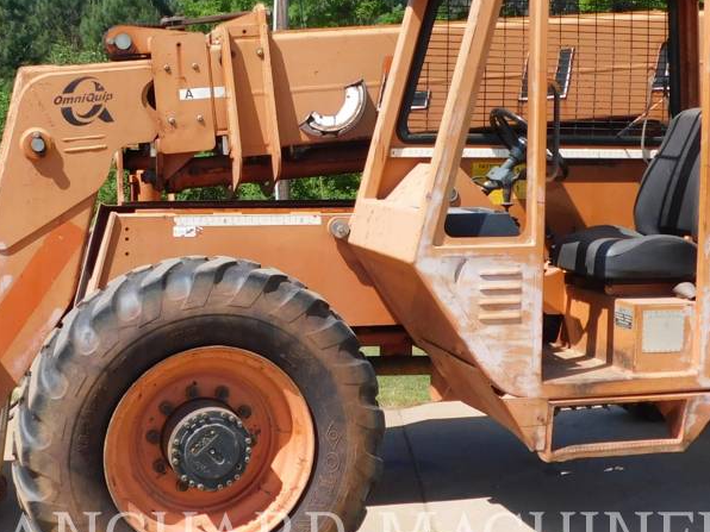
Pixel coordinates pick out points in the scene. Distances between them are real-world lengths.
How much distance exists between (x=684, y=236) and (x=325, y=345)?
5.30 ft

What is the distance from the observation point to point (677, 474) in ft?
18.6

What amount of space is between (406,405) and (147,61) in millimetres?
3246

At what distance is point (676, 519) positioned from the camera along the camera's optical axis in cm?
502

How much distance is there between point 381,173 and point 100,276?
1.23 m

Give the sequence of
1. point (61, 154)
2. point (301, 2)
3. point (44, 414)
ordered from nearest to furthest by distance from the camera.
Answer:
point (44, 414) < point (61, 154) < point (301, 2)

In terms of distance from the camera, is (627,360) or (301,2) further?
(301,2)

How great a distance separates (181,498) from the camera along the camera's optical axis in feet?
13.3

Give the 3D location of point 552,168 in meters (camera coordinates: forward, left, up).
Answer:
(4.74, -0.83, 0.41)

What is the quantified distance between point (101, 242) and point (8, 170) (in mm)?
488

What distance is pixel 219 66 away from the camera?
4962 mm

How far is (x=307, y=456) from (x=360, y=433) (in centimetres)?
21

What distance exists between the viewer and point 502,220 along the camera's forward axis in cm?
442

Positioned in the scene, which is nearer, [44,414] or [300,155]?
[44,414]

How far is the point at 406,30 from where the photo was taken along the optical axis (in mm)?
4850

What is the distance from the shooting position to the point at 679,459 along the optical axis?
591cm

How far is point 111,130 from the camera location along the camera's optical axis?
479 cm

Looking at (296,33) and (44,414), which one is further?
(296,33)

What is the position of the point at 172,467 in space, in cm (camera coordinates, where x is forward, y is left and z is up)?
(401, 65, -72)

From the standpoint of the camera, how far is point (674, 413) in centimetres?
446

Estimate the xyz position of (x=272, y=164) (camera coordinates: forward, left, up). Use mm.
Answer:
(5207, 388, 473)

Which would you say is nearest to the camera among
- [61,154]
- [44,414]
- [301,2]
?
[44,414]

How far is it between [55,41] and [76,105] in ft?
122
